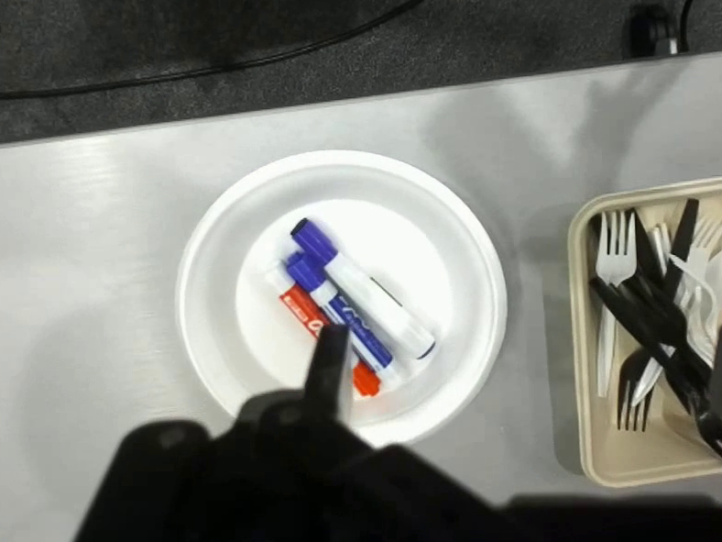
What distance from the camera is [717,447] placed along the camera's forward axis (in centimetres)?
46.1

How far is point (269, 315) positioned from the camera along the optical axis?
0.484 metres

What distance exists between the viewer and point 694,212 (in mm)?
437

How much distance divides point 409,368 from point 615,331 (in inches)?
5.99

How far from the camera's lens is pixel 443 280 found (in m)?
0.470

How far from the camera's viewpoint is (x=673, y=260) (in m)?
0.441

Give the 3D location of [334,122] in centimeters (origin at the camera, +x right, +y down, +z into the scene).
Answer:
(-1.7, -9.7, 44.1)

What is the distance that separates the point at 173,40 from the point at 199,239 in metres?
0.799

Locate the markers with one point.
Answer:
(359, 334)

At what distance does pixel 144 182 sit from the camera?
45.6cm

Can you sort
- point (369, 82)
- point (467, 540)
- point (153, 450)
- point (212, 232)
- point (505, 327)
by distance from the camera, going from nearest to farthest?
1. point (467, 540)
2. point (153, 450)
3. point (212, 232)
4. point (505, 327)
5. point (369, 82)

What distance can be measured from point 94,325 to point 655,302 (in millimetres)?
395

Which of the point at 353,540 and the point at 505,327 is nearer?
the point at 353,540

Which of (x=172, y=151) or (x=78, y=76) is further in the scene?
(x=78, y=76)

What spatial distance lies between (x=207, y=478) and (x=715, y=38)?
124.7cm

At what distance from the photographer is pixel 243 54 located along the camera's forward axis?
3.714 ft

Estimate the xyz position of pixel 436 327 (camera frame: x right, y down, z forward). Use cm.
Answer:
(5.5, 4.1, 48.2)

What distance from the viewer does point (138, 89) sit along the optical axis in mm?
1154
